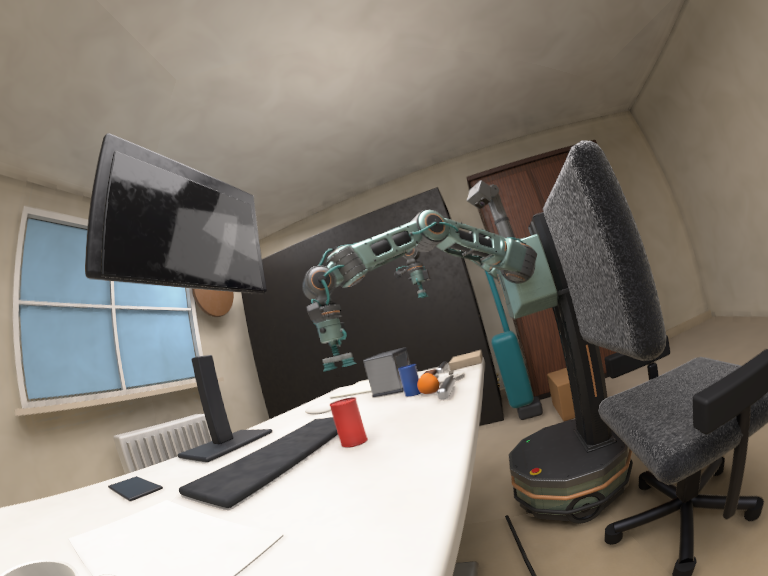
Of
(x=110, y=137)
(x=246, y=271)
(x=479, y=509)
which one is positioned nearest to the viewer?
(x=110, y=137)

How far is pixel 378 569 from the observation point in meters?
0.198

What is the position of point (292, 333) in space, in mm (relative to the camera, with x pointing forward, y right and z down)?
(2917, -902, 448)

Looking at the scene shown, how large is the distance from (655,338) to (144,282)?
1.200 metres

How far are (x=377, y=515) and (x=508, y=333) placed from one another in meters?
2.060

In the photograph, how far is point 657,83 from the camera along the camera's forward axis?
1788 millimetres

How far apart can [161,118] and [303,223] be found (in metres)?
2.465

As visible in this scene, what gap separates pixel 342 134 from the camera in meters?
2.459

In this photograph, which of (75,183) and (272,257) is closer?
(75,183)

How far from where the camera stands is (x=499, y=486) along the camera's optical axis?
1287mm

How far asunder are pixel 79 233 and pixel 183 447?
2008 mm

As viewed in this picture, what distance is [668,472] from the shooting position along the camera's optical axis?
36.3 centimetres

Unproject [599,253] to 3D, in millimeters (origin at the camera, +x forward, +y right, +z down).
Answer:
(557, 473, -76)

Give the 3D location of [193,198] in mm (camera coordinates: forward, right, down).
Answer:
(863, -638, -300)

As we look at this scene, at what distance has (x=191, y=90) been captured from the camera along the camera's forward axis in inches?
56.36

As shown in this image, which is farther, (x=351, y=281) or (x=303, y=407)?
(x=303, y=407)

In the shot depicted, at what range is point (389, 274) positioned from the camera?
103.31 inches

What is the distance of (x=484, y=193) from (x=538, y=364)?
1.883m

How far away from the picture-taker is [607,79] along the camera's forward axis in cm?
201.7

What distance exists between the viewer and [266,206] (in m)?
3.312

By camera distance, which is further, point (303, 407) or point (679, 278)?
point (679, 278)

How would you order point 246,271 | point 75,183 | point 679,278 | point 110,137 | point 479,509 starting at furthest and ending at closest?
point 679,278
point 75,183
point 479,509
point 246,271
point 110,137

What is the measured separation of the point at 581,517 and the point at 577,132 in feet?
12.239
